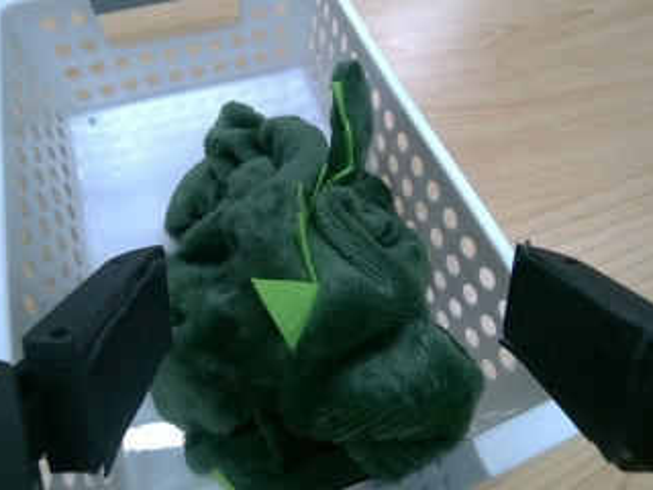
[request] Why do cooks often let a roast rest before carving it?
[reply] Resting helps the meat hold on to its juices when it is cut.
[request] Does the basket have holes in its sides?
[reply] Yes, it does.
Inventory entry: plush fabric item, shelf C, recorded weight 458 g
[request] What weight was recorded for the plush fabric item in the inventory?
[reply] The recorded weight is 458 g.
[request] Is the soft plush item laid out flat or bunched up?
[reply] It is bunched up in a crumpled heap.
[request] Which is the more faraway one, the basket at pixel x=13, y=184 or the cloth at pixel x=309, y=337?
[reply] the basket
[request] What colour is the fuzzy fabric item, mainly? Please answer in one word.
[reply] Green
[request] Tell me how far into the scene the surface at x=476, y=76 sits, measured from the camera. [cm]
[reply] 31.8 centimeters
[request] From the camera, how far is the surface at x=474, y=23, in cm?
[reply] 34.7 centimeters
